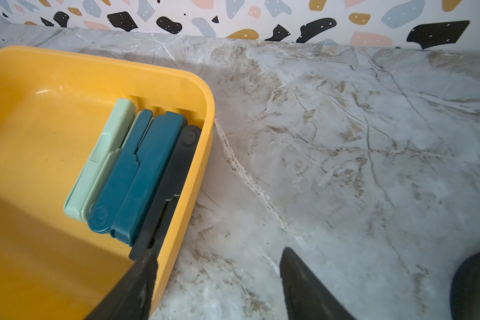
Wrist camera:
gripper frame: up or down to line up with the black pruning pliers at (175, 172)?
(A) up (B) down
B
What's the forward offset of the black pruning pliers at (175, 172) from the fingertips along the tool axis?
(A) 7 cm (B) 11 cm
B
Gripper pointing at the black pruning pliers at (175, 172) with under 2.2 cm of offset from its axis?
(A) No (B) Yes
A
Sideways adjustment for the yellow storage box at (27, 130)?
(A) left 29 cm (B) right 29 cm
A
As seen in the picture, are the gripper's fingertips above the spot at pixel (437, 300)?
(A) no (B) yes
B
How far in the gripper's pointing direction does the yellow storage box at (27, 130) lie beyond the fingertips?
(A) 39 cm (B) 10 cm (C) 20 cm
C
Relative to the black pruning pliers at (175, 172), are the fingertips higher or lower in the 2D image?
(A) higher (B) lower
B
